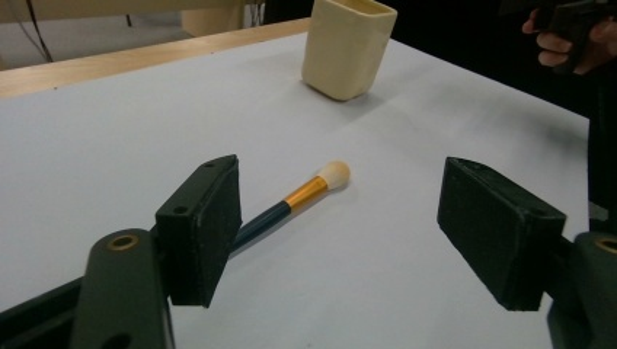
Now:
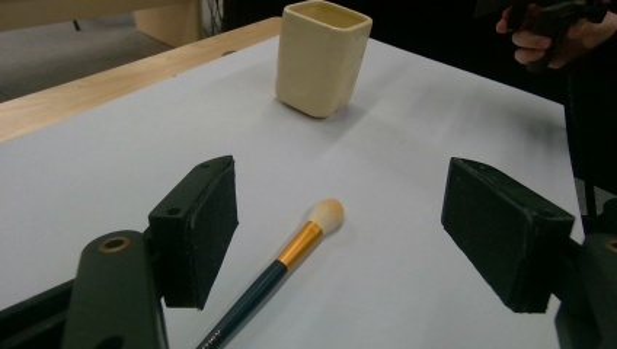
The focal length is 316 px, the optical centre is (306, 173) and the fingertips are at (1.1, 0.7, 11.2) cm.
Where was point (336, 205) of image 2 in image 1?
[344, 167]
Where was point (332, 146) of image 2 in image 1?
[348, 124]
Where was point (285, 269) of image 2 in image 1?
[289, 210]
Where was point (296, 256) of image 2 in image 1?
[300, 201]
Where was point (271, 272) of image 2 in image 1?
[276, 209]
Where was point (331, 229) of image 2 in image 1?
[336, 186]
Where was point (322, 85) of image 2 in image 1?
[344, 67]
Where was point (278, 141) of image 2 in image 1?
[298, 115]
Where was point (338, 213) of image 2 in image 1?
[344, 173]
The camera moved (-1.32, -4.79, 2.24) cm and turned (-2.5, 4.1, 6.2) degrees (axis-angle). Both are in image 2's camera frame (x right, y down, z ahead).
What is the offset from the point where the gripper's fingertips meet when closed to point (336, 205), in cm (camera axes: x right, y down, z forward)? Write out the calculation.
In image 1: (344, 167)
Lens distortion: small
Without the rotation = (344, 167) rotated by (2.5, -4.1, -6.2) degrees = (320, 150)
Parallax in y = 150 − 205 = -55 px
Pixels from centre = 150 − 173 = -23 px
Depth = (focal length × move down − pixels from centre × move ahead) / parallax = (316 × (-4.79) − (-23) × 2.24) / (-55) = (-1513.64 − (-51.52)) / (-55) = -1462.12 / (-55) = 26.6 cm
Right of the camera = (x − centre x) × depth / focal length = (336 − 306) × 26.6 / 316 = 2.5 cm
Down from the camera = (y − centre y) × depth / focal length = (205 − 173) × 26.6 / 316 = 2.7 cm
Offset = (right, down, depth) − fingertips = (2.5, 2.7, 26.6) − (1.1, 0.7, 11.2) = (1.4, 2.0, 15.4) cm
If I closed now, would that point be between the fingertips? no
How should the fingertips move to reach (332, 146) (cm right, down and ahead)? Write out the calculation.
In image 1: (348, 124)
Lens distortion: small
Without the rotation = (348, 124) rotated by (2.5, -4.1, -6.2) degrees = (319, 107)
Parallax in y = 107 − 146 = -39 px
Pixels from centre = 107 − 173 = -66 px
Depth = (focal length × move down − pixels from centre × move ahead) / parallax = (316 × (-4.79) − (-66) × 2.24) / (-39) = (-1513.64 − (-147.84)) / (-39) = -1365.8 / (-39) = 35.0 cm
Right of the camera = (x − centre x) × depth / focal length = (332 − 306) × 35.0 / 316 = 2.9 cm
Down from the camera = (y − centre y) × depth / focal length = (146 − 173) × 35.0 / 316 = -3.0 cm
Offset = (right, down, depth) − fingertips = (2.9, -3.0, 35.0) − (1.1, 0.7, 11.2) = (1.8, -3.7, 23.8) cm
If I closed now, would that point be between the fingertips? no
